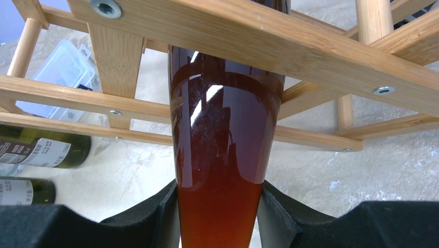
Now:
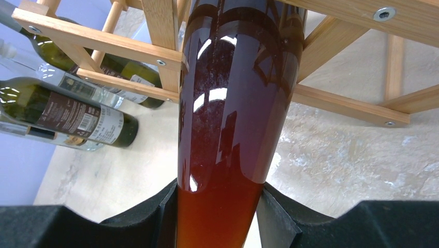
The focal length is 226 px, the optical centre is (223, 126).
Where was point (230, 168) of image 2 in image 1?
moved
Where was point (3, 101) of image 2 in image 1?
out of view
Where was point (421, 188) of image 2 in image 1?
hidden
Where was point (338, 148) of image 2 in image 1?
hidden
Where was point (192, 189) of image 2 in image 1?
moved
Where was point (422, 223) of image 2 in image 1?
on the gripper
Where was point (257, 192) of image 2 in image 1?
on the gripper
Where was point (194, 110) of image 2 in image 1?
moved
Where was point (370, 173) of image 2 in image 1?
hidden
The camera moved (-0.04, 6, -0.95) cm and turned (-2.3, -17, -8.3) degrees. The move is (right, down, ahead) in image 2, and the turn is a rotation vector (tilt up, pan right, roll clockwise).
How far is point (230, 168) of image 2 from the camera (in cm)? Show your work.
Match in image 1: it moved, so can't triangulate
Depth ≈ 10.4 cm
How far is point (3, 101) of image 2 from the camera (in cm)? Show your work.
Match in image 1: out of view, so can't triangulate
Depth ≈ 31.9 cm
